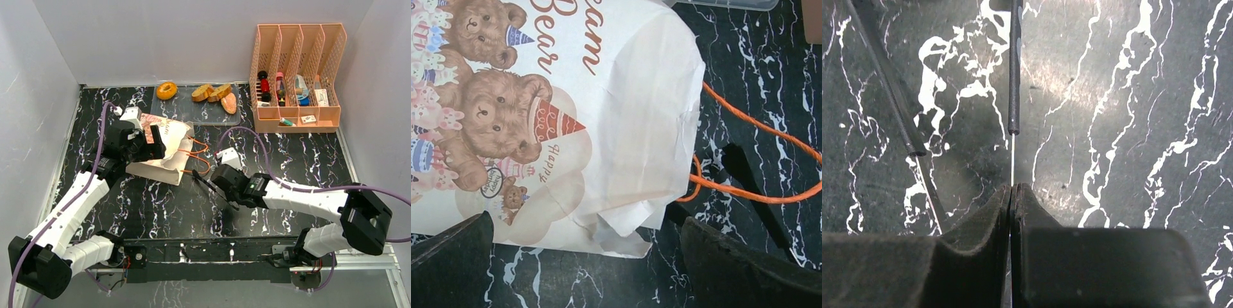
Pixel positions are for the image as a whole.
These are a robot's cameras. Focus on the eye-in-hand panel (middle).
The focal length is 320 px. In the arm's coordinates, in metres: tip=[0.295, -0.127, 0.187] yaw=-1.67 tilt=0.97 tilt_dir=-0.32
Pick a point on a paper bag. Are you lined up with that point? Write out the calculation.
Paper bag: pixel (503, 125)
Where the gripper would land if lowered vertically: (556, 214)
Error right in the image: about -0.037 m
Error up in the image: about 0.056 m
Image right, in the arm's axes = (cos(yaw), sin(yaw)) = (cos(-1.67), sin(-1.67)) = (-0.099, -0.995)
Image up, in the arm's axes = (-sin(yaw), cos(yaw)) = (0.995, -0.099)
Move = error right * image right + error up * image up = -0.037 * (-0.099, -0.995) + 0.056 * (0.995, -0.099) = (0.059, 0.031) m
New position = tip + move = (0.295, -0.127) + (0.059, 0.031) = (0.354, -0.096) m
Distance to move = sqrt(0.059^2 + 0.031^2) = 0.067 m
Lined up (within 0.02 m)? 0.067 >= 0.02, so no
